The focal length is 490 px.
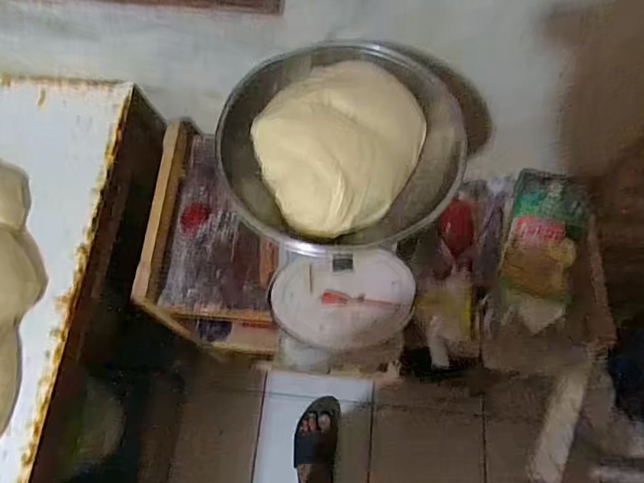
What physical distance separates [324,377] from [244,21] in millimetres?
982

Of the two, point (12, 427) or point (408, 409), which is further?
point (408, 409)

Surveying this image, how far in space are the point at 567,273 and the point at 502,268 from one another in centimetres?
10.4

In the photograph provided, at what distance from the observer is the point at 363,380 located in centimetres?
132.9

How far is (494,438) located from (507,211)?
0.719 meters

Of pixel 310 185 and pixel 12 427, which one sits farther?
pixel 12 427

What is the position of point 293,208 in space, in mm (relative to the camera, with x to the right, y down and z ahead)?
(-29, -33, 491)

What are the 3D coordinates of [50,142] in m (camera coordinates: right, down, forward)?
(-0.409, -0.150, 0.738)

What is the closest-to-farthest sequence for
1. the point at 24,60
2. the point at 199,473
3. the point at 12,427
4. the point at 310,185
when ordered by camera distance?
the point at 310,185 → the point at 12,427 → the point at 24,60 → the point at 199,473

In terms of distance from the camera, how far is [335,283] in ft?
1.997

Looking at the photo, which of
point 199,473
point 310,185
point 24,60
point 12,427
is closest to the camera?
point 310,185

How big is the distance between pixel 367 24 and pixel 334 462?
108.7 cm

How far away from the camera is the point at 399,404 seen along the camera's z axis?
1.323 m

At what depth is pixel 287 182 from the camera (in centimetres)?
48.3

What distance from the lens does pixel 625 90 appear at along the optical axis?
0.712m

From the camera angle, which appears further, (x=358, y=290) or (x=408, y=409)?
(x=408, y=409)

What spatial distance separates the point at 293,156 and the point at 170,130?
1.320 feet

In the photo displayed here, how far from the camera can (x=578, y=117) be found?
805 millimetres

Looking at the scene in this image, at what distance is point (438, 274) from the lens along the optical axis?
0.817 metres

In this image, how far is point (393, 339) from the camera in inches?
26.75

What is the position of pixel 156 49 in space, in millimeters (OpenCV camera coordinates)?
(-237, -274, 700)

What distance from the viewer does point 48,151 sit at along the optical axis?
2.419 feet

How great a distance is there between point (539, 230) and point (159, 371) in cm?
93.4
